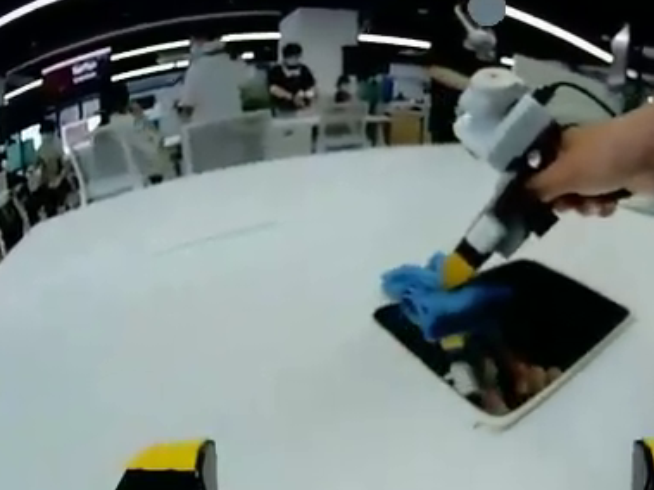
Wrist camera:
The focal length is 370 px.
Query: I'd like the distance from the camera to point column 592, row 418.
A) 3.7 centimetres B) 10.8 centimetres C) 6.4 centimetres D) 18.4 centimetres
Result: D) 18.4 centimetres
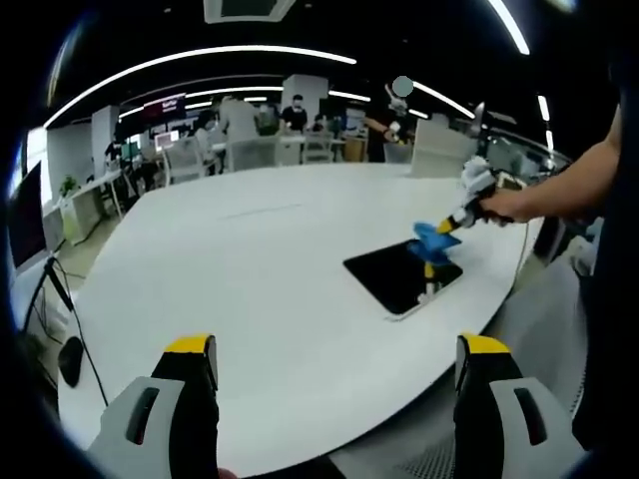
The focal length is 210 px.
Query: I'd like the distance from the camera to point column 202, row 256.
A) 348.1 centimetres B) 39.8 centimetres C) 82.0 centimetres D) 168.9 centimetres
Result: B) 39.8 centimetres
